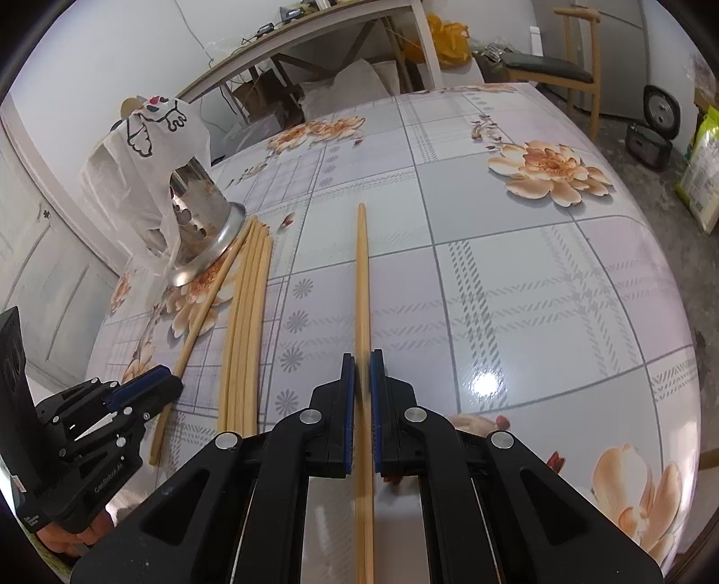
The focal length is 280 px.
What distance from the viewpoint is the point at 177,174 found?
0.180 m

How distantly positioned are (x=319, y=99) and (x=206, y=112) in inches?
39.91

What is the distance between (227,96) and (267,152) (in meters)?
1.472

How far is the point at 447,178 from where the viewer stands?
19.5cm

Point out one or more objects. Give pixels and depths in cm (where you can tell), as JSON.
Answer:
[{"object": "lone chopstick", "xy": [361, 279], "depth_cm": 15.8}, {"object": "round table", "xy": [539, 292], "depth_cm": 12.2}, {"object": "desk", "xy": [314, 26]}]

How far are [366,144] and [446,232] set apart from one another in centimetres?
17.4

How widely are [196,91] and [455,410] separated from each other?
1225 millimetres

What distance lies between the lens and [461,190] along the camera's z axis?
182 mm

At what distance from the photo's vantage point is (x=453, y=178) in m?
0.193

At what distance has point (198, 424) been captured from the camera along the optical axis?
13.9 cm

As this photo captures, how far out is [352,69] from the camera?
103.4 centimetres

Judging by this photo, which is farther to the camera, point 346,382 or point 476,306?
point 476,306

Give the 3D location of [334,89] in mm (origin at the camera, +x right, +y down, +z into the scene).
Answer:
(-159, -1001, 1062)

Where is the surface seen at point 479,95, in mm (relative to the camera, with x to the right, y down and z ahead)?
(158, -283, 290)

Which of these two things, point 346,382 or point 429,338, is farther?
point 429,338

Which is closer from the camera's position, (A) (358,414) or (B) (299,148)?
(A) (358,414)

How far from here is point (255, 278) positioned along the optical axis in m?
0.194

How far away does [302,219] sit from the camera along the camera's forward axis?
223 millimetres
